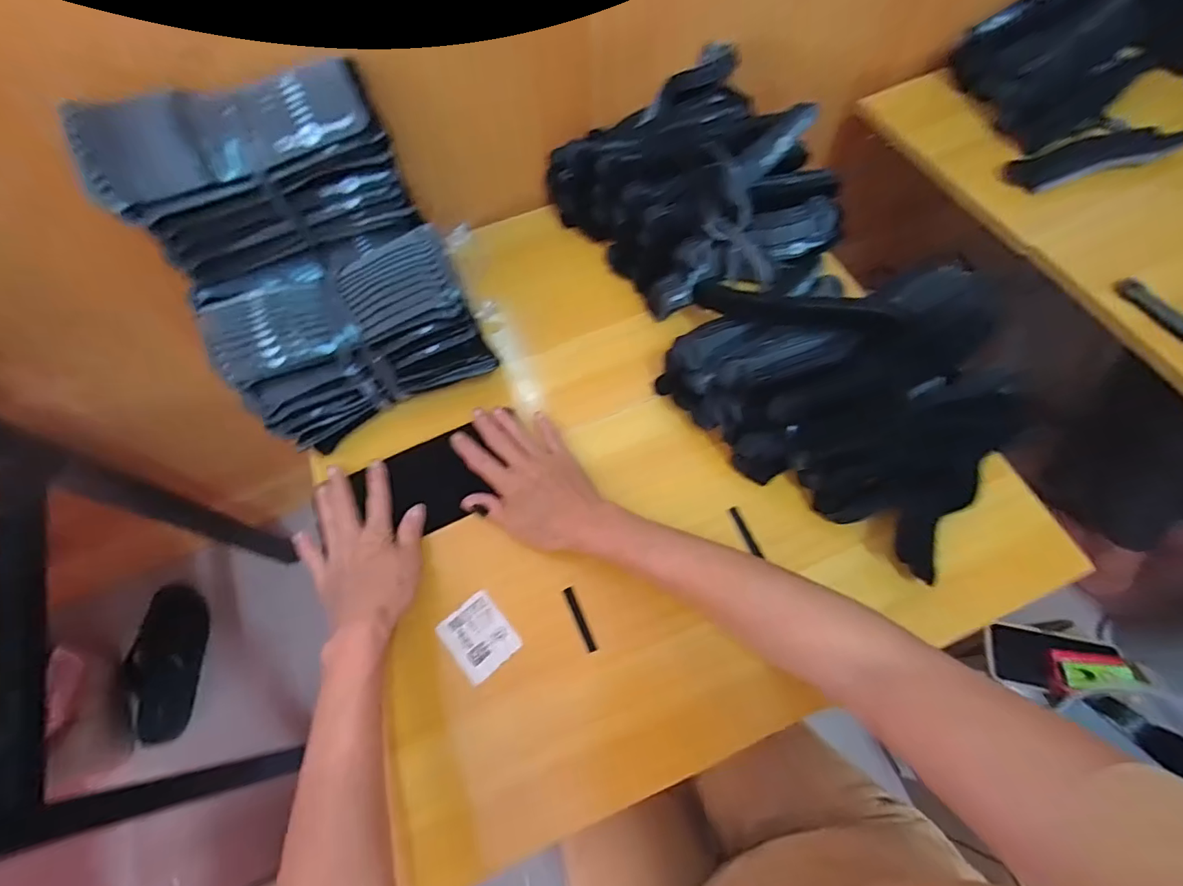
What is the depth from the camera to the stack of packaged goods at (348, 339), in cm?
46.3
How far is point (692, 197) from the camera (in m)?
0.475
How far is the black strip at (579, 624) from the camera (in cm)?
42.0
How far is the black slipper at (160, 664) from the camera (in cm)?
87.9
